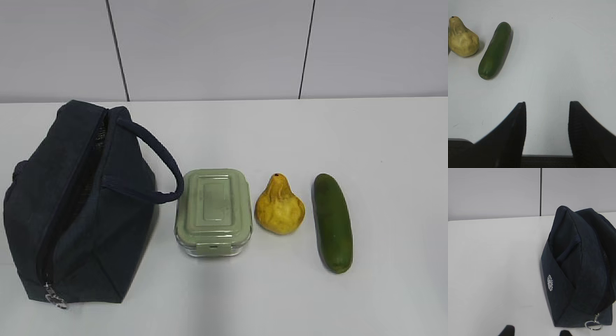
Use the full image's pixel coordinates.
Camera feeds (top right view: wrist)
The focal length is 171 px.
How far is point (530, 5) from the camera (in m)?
0.56
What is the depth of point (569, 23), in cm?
51.0
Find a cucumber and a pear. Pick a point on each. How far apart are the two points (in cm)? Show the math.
Cucumber: at (494, 50), depth ≈ 39.5 cm
Pear: at (462, 38), depth ≈ 39.0 cm
Difference across the image ≈ 7.5 cm
Depth difference = 39.5 - 39.0 = 0.5 cm
Total distance = √(difference across the image² + depth difference²) = √(7.5² + 0.5²) = 7.5 cm
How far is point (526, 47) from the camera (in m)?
0.46
